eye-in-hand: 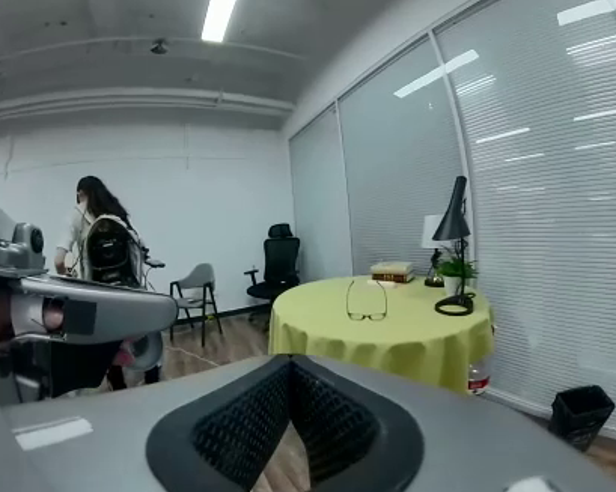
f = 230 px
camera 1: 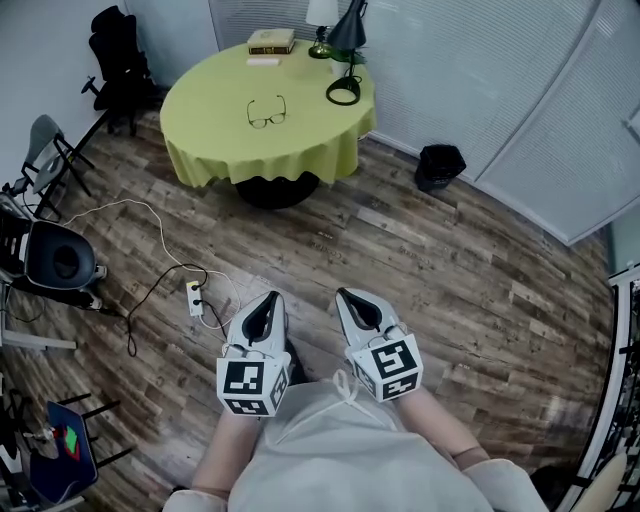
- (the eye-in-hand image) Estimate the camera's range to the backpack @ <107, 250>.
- 1.02 metres.
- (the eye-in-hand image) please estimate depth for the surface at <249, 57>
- 2.33 metres.
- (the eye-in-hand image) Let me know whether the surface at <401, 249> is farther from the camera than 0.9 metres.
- Yes.
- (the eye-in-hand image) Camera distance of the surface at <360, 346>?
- 0.63 metres.
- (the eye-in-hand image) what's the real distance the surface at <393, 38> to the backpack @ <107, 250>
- 2.50 metres.
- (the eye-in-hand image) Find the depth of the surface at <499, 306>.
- 1.06 metres.
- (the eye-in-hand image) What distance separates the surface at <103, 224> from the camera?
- 1.01 metres.
